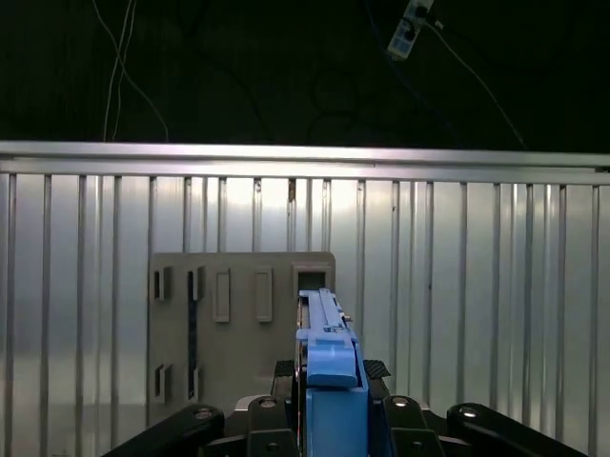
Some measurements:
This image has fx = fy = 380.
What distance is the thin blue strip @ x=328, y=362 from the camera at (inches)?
About 5.2 inches from the camera.
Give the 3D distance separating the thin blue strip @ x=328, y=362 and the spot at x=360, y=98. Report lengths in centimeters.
Estimated: 123.9 centimeters.
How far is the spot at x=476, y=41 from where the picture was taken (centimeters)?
126.5 centimeters or so.
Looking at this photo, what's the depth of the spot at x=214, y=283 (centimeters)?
41.5 centimeters, roughly.
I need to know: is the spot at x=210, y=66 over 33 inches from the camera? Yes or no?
yes
